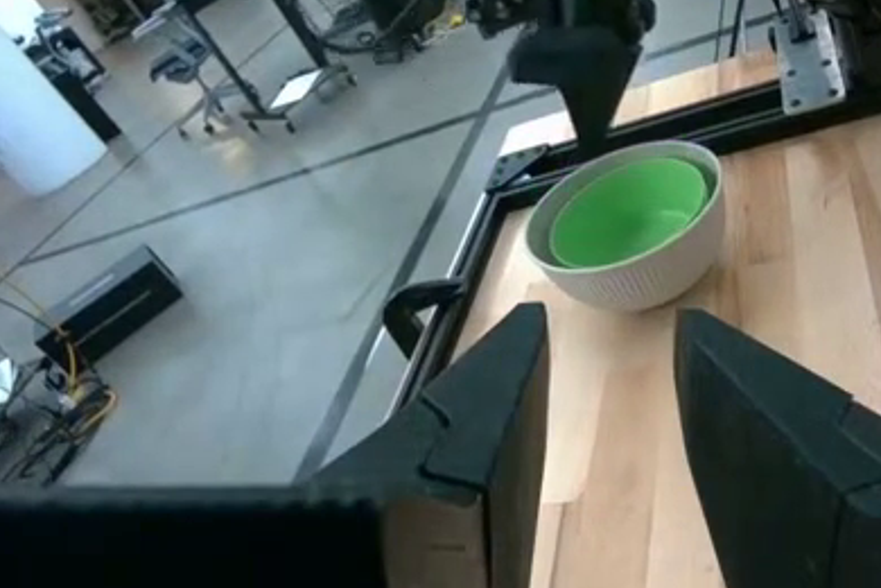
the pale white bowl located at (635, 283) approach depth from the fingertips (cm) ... 34
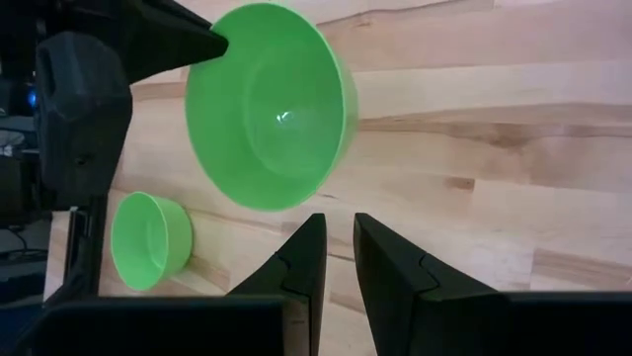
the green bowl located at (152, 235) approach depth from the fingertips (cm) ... 28
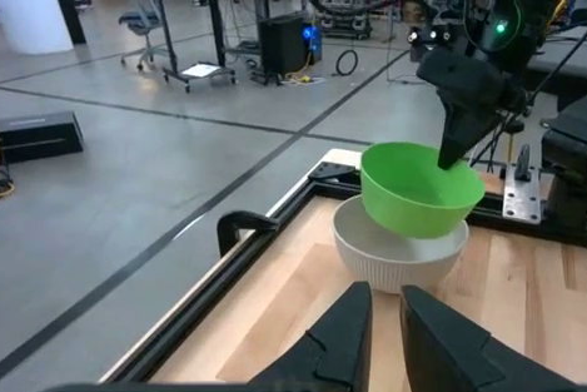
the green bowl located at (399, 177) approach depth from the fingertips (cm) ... 32
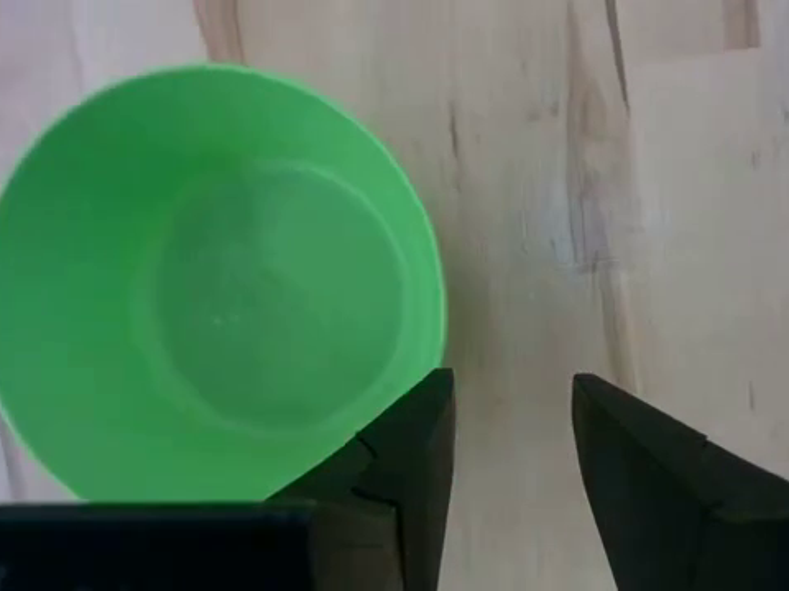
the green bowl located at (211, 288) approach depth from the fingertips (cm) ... 7
